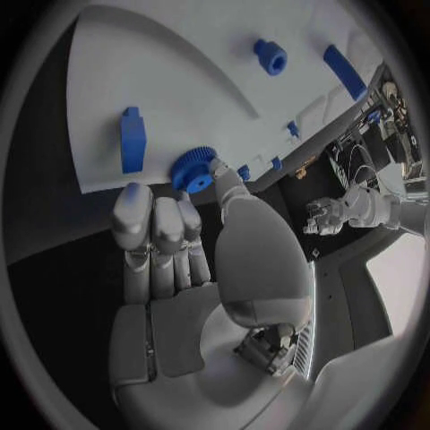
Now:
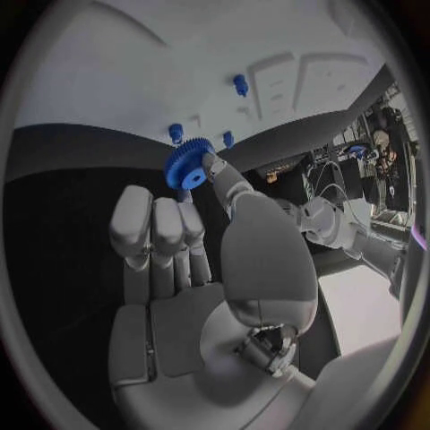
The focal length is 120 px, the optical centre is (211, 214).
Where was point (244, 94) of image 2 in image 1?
[297, 136]
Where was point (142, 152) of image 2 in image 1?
[209, 191]
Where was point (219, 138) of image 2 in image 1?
[268, 164]
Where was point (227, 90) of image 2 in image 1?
[282, 132]
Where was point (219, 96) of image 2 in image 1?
[276, 138]
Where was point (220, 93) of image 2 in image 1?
[277, 136]
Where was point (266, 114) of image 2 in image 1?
[304, 135]
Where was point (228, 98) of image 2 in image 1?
[281, 137]
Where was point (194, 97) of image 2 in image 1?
[261, 144]
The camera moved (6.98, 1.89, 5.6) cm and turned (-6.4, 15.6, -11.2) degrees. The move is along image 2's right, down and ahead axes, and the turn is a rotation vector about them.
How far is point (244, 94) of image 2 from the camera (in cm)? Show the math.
Same point in image 1: (297, 136)
Lens distortion: too large to triangulate
Depth by eye ≈ 10.7 cm
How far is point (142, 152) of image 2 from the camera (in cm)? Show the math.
Same point in image 1: (209, 191)
Lens distortion: too large to triangulate
Depth by eye ≈ 20.4 cm
